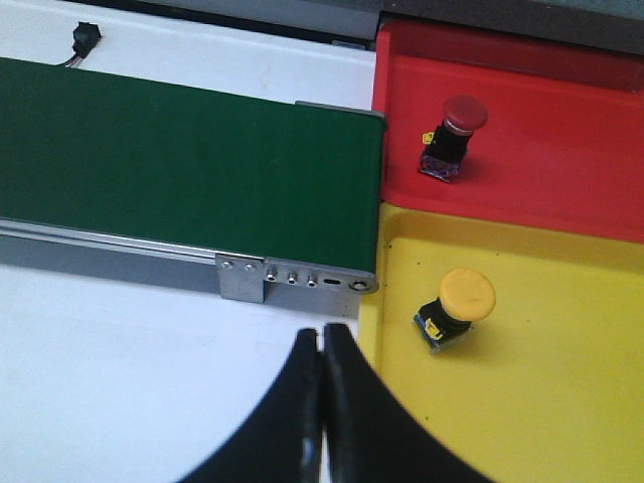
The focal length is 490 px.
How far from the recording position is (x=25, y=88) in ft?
1.297

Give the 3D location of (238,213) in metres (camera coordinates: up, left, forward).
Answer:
(0.011, 0.057, 0.354)

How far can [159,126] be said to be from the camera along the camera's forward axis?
0.388 meters

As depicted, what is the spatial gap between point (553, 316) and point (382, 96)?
0.251 m

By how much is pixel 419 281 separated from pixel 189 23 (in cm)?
38.8

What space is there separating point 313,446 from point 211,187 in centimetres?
30.9

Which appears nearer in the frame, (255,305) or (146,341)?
(146,341)

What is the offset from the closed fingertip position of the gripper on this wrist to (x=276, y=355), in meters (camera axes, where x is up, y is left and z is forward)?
(-0.063, 0.035, 0.257)

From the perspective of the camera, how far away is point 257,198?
36.2 cm

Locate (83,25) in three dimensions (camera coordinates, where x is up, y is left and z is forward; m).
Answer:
(0.213, 0.246, 0.522)

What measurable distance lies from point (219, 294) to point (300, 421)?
0.329 metres

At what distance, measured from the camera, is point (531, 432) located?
357 millimetres

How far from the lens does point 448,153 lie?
1.455ft

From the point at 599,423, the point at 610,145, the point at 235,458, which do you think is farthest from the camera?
the point at 610,145

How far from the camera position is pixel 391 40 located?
54.7 cm

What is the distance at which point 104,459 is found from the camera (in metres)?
0.325

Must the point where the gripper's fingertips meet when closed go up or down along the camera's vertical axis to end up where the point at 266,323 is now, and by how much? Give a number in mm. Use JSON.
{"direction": "down", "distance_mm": 41}

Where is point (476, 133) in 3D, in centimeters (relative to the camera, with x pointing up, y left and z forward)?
(9.9, -16.2, 51.2)

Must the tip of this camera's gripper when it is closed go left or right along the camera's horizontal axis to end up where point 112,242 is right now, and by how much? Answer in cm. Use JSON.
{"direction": "left", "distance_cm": 14.3}

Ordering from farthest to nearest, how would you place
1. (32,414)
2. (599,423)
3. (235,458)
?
(599,423) > (32,414) > (235,458)

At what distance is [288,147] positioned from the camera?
390mm

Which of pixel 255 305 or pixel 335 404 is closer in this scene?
pixel 335 404

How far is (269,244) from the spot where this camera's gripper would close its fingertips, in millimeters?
230

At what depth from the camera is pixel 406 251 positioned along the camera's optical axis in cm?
42.9

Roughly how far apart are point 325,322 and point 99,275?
7.20 inches

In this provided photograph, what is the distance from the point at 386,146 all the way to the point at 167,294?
249mm

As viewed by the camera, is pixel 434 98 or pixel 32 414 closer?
pixel 32 414
